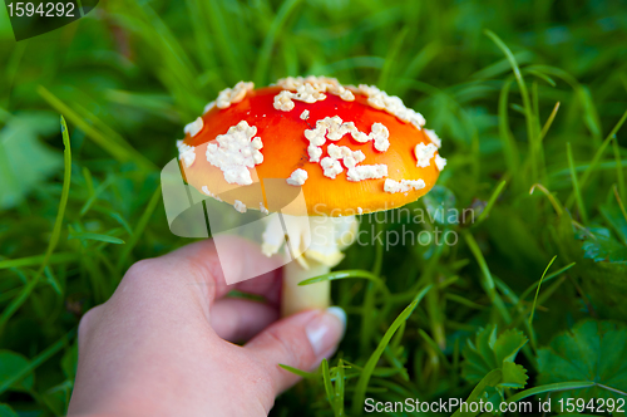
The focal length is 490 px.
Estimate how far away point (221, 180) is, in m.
0.158
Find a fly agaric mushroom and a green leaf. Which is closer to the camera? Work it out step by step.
Fly agaric mushroom: pixel (311, 162), depth: about 15.5 cm
Green leaf: pixel (494, 357), depth: about 17.7 cm
Depths: 15.5 < 17.7
Closer: fly agaric mushroom
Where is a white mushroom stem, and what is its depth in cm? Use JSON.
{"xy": [307, 255], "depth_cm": 19.4}
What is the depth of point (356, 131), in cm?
16.0
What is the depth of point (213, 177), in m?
0.160
